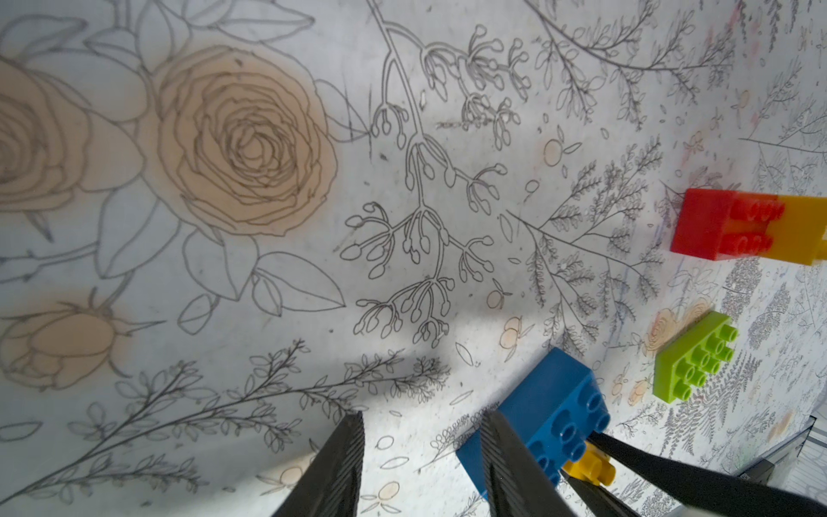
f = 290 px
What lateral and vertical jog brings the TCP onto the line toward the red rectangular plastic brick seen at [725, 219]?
144 millimetres right; 42 millimetres up

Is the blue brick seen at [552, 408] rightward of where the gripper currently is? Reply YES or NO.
YES

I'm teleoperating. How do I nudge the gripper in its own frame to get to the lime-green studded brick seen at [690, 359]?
169 millimetres right; 45 millimetres down; 72 millimetres forward

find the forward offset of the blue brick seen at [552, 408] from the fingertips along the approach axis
About 17 millimetres

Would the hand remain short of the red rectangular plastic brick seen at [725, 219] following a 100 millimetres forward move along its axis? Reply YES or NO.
NO

